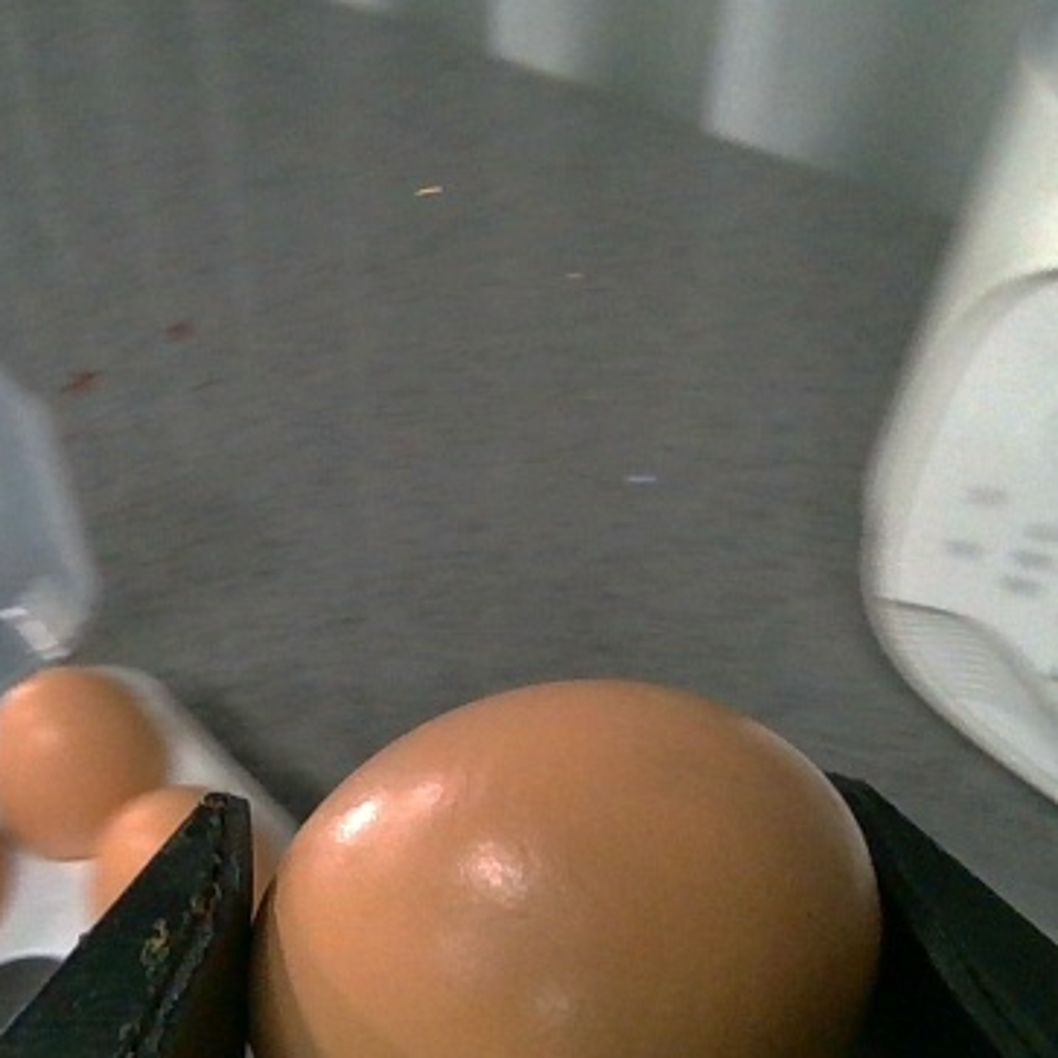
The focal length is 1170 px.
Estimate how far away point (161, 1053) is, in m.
0.07
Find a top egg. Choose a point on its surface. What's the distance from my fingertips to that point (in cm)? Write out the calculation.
Where the fingertips would meet: at (504, 826), depth ~ 10.0 cm
Top egg: at (77, 747), depth ~ 26.2 cm
Ahead = object depth - fingertip depth = 26.2 - 10.0 = 16.2 cm
Right of the fingertips ~ -8.4 cm
Down from the fingertips ~ 1.9 cm
Straight-line distance = sqrt(ahead**2 + right**2 + down**2) = sqrt(16.2**2 + (-8.4)**2 + 1.9**2) = 18.3 cm
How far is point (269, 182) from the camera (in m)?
0.58
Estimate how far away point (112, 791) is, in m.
0.26
